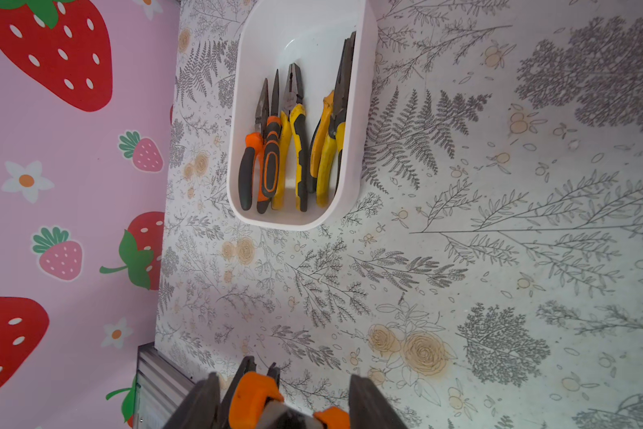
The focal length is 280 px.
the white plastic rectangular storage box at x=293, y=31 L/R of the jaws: right
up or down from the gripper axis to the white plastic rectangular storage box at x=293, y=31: up
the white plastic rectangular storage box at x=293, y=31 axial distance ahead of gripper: 14.3in
